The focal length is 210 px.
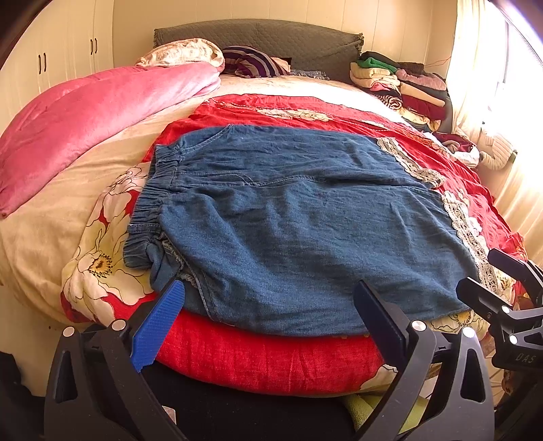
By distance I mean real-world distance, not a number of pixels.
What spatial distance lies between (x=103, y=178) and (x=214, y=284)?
313 mm

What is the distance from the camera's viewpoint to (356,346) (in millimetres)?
148

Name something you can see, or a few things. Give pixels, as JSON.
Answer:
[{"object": "curtain", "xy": [492, 85]}, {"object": "pink quilt", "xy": [95, 112]}]

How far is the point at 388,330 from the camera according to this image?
0.067 m

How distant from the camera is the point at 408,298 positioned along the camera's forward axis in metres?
0.161

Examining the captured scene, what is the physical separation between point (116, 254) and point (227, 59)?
1.688 meters

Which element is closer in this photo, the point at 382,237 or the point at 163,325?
the point at 163,325

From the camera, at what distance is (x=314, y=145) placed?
13.28 inches

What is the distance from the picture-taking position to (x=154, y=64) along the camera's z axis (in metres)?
0.717

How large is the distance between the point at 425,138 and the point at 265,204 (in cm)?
67.2

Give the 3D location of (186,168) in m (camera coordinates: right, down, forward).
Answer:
(-0.105, -0.070, 0.244)

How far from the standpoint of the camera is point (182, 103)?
2.071 ft

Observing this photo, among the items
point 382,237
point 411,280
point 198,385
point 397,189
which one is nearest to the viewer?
point 198,385

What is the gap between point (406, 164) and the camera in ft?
1.225

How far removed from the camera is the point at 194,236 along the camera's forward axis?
0.562 feet

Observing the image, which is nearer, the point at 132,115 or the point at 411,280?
the point at 411,280

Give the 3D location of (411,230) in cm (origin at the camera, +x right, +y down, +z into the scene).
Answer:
(18.1, 0.9, 22.1)

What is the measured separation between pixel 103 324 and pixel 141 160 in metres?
0.297
